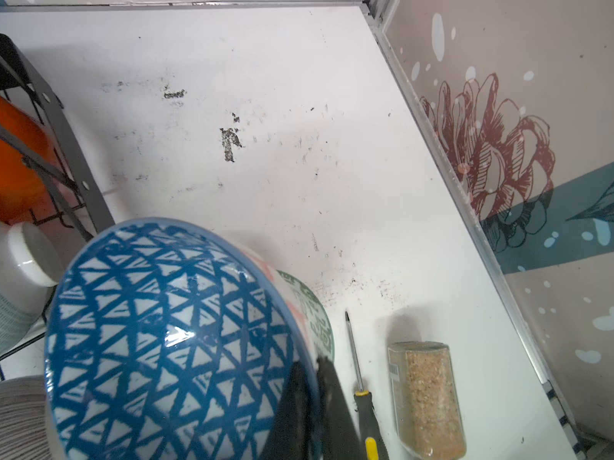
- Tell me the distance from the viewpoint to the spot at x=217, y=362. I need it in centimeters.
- 13.0cm
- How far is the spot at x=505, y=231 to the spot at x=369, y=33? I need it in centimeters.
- 38.0cm
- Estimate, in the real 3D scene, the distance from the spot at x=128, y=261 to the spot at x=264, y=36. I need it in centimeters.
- 40.4cm
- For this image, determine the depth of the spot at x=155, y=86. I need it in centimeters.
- 33.1cm
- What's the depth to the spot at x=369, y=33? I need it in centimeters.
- 44.2cm
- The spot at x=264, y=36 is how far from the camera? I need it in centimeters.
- 39.3cm
